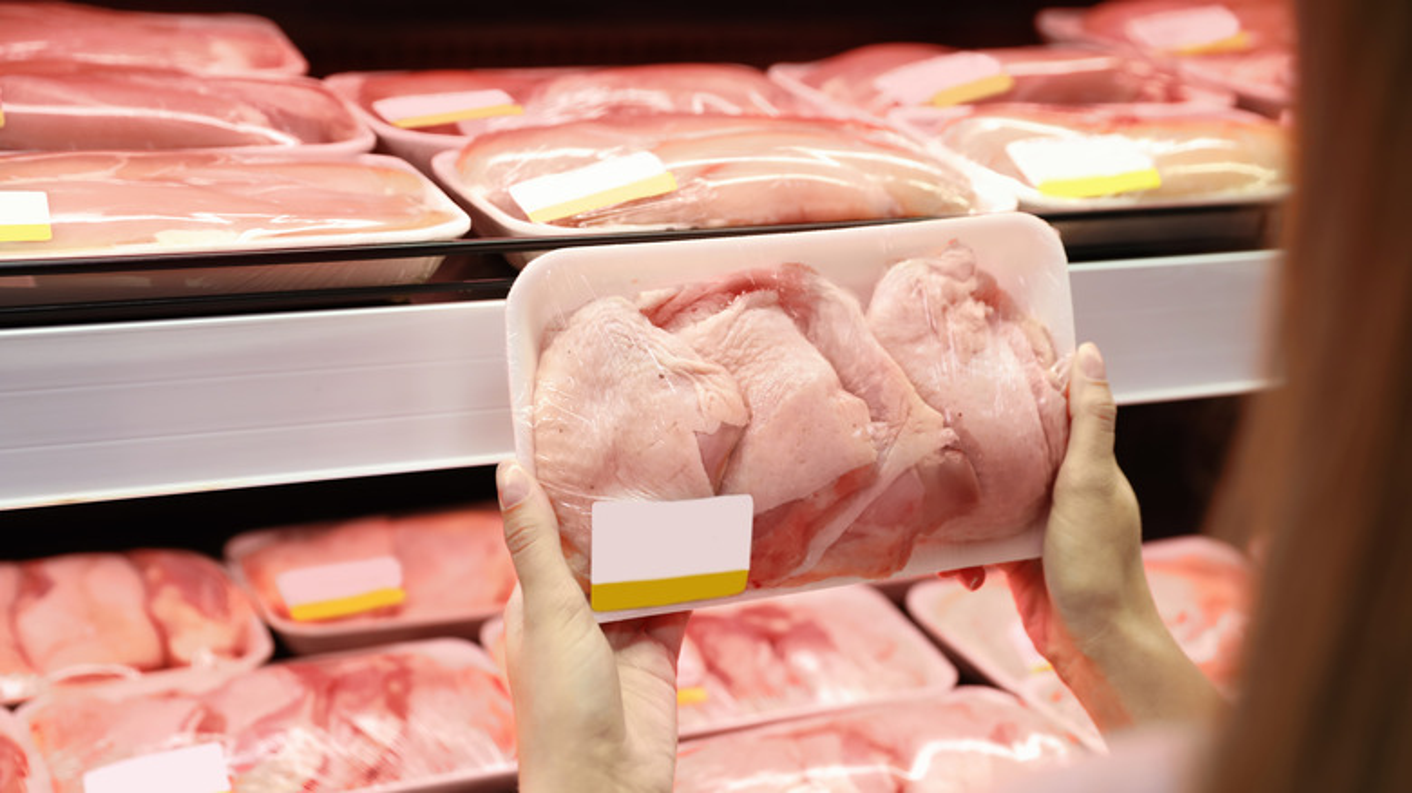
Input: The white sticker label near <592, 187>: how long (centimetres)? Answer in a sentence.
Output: The true length of the white sticker label near <592, 187>, not its pixel size, is 8.0 cm.
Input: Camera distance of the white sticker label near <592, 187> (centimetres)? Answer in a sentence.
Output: Along the camera's viewing axis, the white sticker label near <592, 187> is 95.7 cm out.
